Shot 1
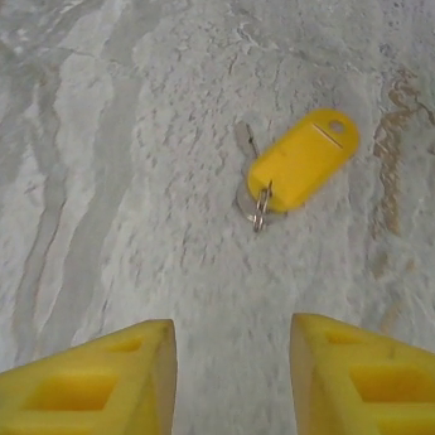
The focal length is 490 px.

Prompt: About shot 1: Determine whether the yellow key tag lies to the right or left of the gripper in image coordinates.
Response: Right

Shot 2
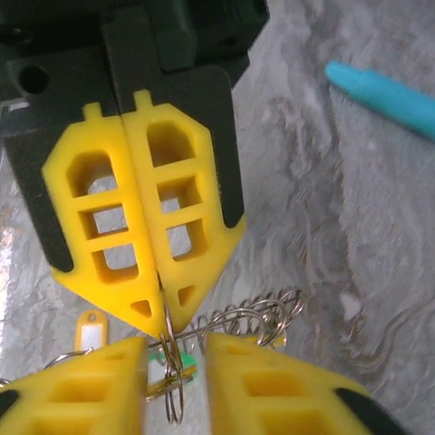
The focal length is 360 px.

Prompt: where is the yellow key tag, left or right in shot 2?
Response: Left

